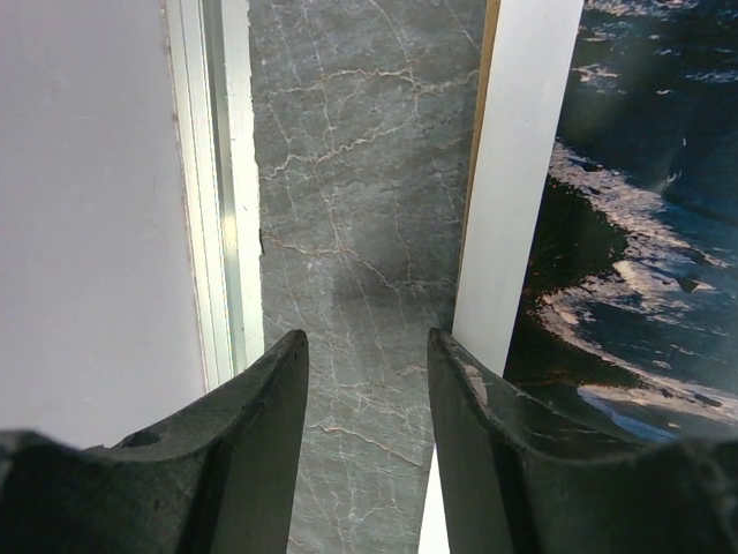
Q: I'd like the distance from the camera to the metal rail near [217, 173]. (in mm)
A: The camera is separated from the metal rail near [217, 173] by 192mm.
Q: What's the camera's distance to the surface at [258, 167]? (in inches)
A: Seen from the camera, the surface at [258, 167] lies at a depth of 6.3in.
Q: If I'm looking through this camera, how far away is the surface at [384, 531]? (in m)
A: In camera coordinates, the surface at [384, 531] has a depth of 0.197m.
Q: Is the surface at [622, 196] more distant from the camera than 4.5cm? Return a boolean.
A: true
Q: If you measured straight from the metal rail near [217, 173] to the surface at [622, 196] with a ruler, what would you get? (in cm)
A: The estimated distance from the surface at [622, 196] to the metal rail near [217, 173] is 14.3cm.
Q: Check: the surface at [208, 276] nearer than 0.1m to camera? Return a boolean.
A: false
